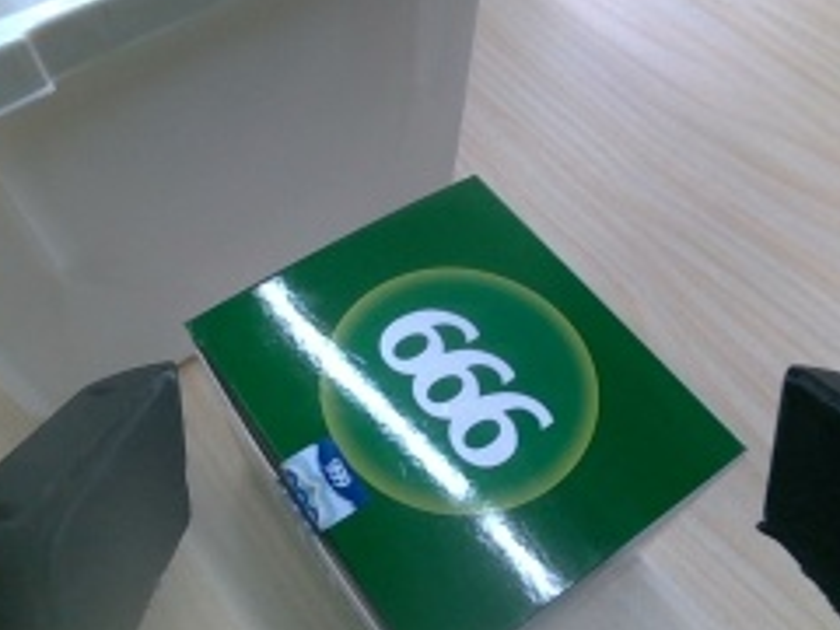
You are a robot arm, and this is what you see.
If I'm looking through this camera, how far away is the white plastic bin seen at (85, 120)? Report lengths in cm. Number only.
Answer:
14.3
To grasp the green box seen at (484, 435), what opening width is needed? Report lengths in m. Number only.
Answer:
0.073
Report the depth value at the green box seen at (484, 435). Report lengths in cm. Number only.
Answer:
14.1
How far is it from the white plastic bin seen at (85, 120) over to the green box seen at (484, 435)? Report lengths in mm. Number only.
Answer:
95
